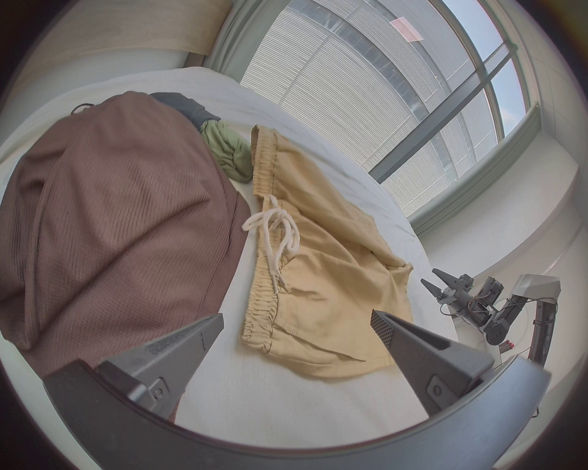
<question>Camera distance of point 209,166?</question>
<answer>around 17.2 cm</answer>
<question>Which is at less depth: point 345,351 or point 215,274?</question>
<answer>point 215,274</answer>
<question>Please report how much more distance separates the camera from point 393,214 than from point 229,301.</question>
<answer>around 71.4 cm</answer>
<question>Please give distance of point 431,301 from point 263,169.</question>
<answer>around 74.3 cm</answer>
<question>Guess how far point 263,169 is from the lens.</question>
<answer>around 20.9 cm</answer>
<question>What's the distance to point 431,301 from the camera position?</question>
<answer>around 48.0 cm</answer>
